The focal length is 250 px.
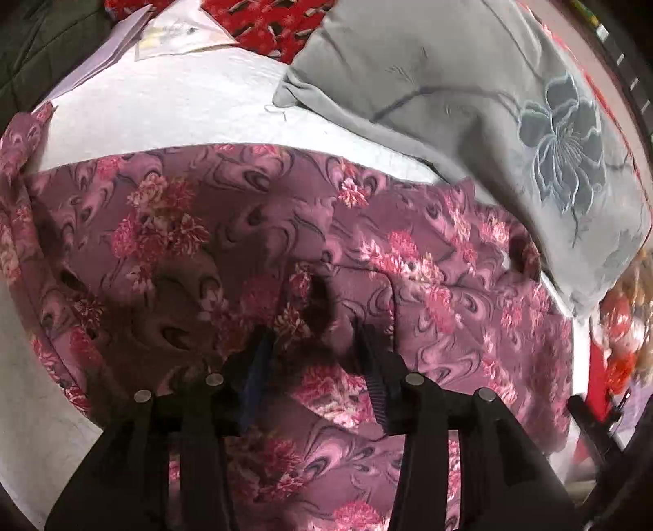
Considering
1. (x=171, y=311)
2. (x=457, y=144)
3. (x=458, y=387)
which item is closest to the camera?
(x=171, y=311)

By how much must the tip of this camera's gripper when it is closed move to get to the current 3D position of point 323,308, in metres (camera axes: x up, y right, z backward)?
(0.016, 0.005, 0.020)

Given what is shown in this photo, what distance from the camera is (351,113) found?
0.662 ft

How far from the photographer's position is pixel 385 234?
138 millimetres

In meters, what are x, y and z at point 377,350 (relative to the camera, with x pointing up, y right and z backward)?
(-0.033, 0.026, -0.094)

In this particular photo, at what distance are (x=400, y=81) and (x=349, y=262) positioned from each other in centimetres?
16.8

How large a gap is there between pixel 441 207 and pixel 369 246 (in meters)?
0.079

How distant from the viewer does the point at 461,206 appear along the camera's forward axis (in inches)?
6.90

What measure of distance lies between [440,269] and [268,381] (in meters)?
0.117

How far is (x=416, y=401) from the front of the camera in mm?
67

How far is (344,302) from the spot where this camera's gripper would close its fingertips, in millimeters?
29

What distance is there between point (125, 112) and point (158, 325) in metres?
0.198

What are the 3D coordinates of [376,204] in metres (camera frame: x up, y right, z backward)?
(0.038, 0.038, -0.145)

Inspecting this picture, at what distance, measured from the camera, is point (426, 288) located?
133 mm

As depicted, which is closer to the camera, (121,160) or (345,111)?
(121,160)

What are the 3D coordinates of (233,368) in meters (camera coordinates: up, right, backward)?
(-0.035, -0.028, -0.080)

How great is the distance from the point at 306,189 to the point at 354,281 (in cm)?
5.8

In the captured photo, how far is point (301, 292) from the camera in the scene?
113 mm

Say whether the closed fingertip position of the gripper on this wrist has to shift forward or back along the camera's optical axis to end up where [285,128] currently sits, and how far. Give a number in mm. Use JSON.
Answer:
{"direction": "forward", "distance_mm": 52}

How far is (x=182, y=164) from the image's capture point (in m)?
0.128

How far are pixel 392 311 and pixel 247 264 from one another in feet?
0.240

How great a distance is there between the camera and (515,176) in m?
0.161

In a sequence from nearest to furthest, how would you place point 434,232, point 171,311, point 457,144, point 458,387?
point 171,311
point 458,387
point 434,232
point 457,144

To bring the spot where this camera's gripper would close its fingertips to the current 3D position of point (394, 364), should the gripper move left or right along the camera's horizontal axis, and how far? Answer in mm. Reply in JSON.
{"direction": "right", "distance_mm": 31}

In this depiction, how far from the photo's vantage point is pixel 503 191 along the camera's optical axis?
180 millimetres

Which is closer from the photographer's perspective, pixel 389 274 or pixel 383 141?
pixel 389 274

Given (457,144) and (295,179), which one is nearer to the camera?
(295,179)
